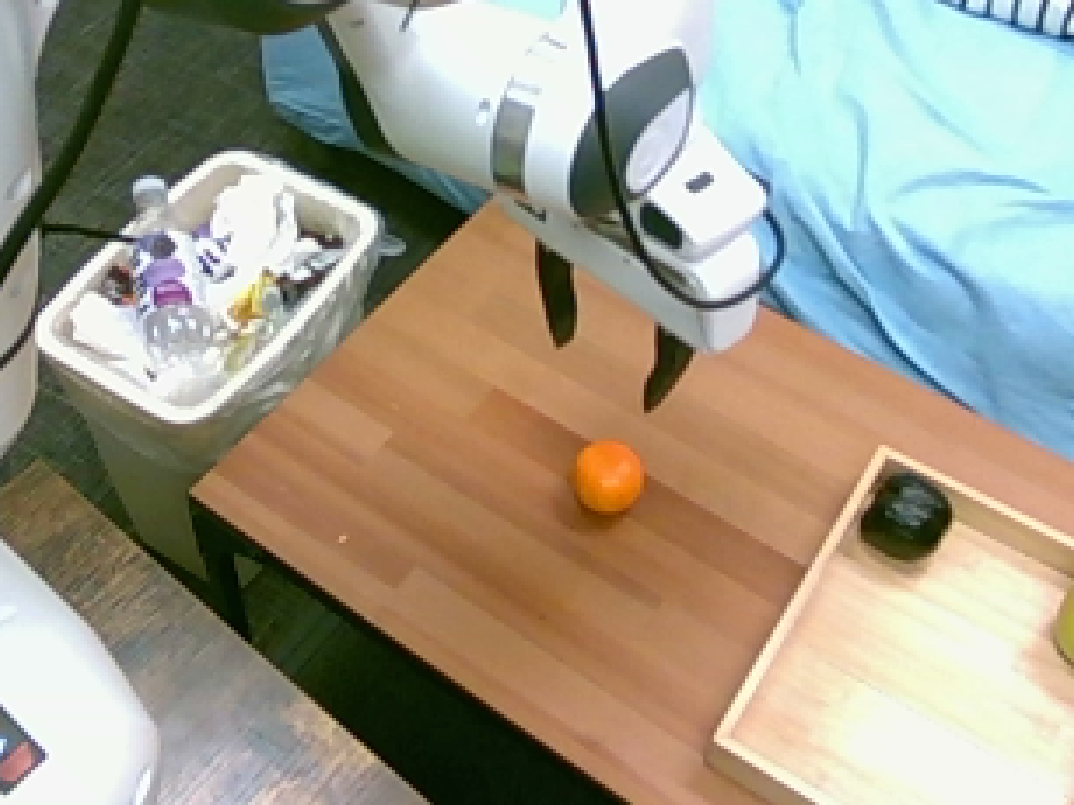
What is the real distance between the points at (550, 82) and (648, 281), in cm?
20.8
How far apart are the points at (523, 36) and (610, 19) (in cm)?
4.6
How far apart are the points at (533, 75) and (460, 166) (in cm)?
7.1
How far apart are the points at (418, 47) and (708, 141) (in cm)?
20.6
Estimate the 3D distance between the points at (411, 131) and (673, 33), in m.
0.151
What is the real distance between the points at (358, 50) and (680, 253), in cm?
23.8
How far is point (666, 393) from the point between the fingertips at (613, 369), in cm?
4.9
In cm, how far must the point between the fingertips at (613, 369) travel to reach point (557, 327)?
4.9
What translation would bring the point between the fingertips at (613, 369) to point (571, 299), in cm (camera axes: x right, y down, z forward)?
-3.0, -5.0, -0.3
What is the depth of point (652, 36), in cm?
73.2
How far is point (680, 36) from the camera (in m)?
0.754
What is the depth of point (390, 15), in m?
0.705
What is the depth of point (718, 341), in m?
0.843
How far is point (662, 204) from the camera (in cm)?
80.6
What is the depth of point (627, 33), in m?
0.721
